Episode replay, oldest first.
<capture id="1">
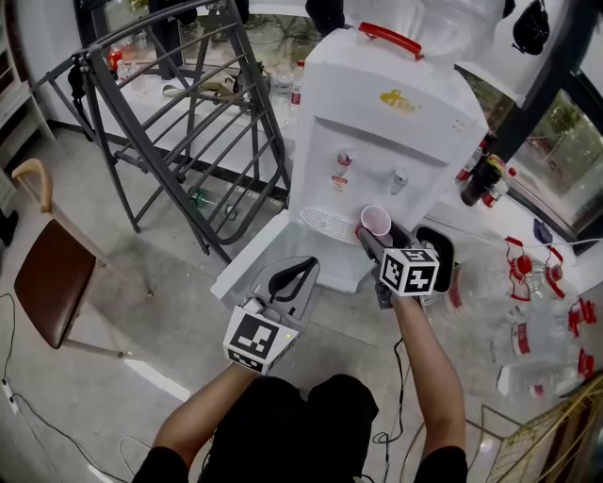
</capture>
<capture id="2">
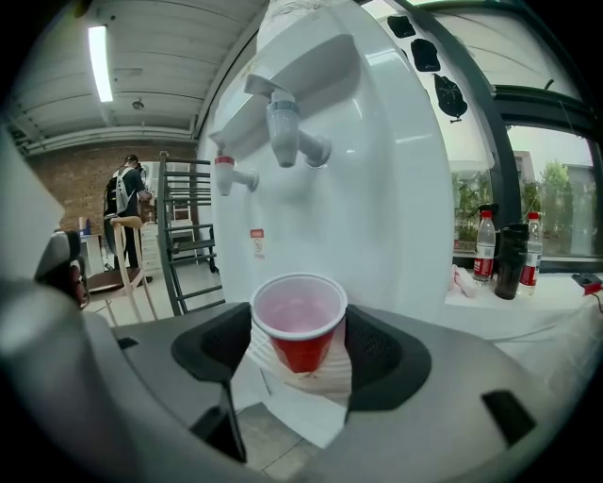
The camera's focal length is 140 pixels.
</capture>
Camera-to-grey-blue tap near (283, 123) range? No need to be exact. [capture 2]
approx. 8 cm

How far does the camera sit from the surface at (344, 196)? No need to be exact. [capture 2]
approx. 11 cm

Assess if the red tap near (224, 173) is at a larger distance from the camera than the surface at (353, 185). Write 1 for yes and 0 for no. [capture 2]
1

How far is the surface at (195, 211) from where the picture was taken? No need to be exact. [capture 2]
approx. 244 cm

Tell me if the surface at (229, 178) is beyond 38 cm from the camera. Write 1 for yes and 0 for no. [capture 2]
0

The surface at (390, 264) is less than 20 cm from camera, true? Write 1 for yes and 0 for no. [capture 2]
1

